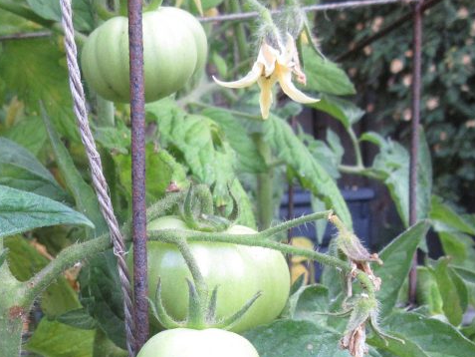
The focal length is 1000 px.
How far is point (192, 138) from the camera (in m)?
0.486
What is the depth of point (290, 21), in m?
0.407
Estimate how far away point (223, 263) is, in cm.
34.2
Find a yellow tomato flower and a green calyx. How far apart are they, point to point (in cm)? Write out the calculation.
Yellow tomato flower: at (273, 75), depth ≈ 39.2 cm
Green calyx: at (198, 310), depth ≈ 32.4 cm
Offset in the image plane ≈ 9.9 cm
Depth offset = 39.2 - 32.4 = 6.8 cm
Total distance = √(offset in the image plane² + depth offset²) = √(9.9² + 6.8²) = 12.0 cm
